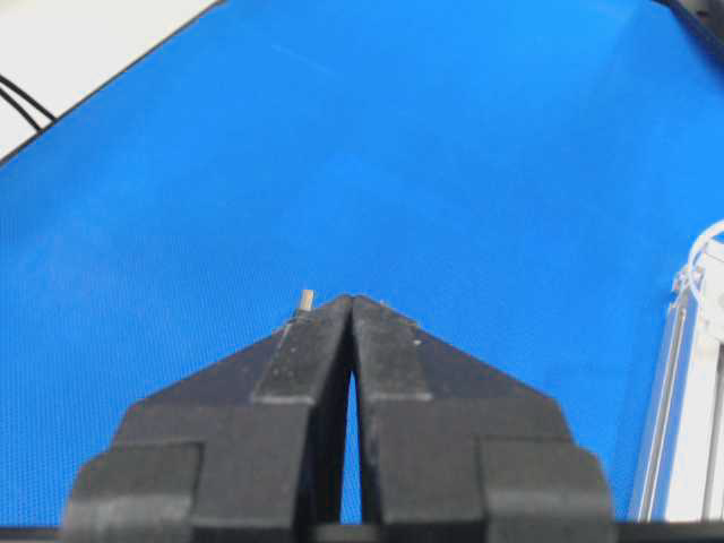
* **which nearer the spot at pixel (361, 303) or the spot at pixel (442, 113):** spot at pixel (361, 303)
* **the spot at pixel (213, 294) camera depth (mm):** 278
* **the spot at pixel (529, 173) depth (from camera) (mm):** 353
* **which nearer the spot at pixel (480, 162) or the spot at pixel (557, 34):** spot at pixel (480, 162)
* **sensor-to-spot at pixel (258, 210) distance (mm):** 312
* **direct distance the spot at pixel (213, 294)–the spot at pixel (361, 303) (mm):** 142
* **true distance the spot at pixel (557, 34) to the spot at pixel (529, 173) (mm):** 144
